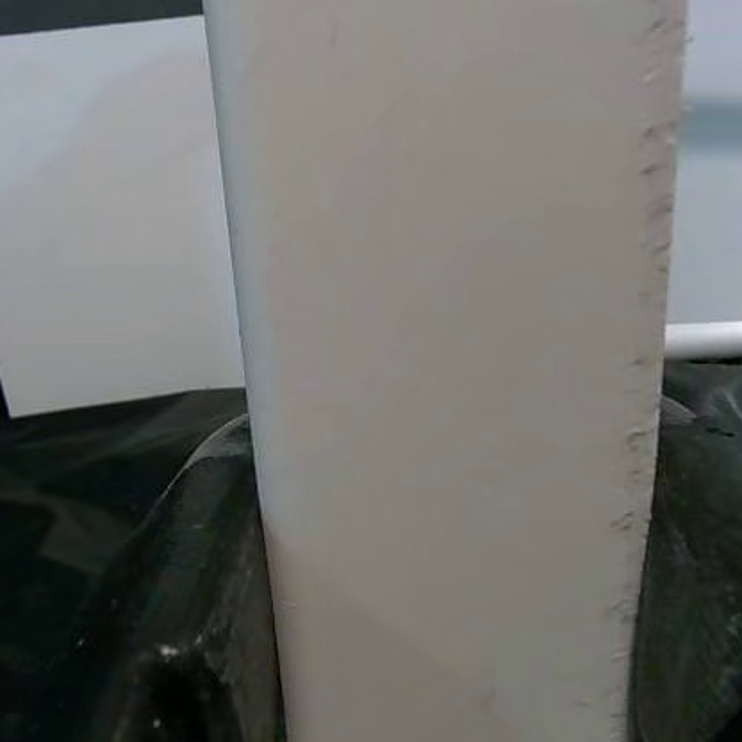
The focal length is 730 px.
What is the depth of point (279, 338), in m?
0.06
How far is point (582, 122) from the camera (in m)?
0.06
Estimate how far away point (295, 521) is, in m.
0.06
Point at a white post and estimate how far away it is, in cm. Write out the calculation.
Position in the image: (446, 88)
Endpoints: (245, 342), (660, 342)
Apparent size = 660 − 245 = 415 px
True size ≈ 3.5 cm
Depth = focal length × true size ÷ apparent size = 730 × 3.5 ÷ 415 = 6.2 cm
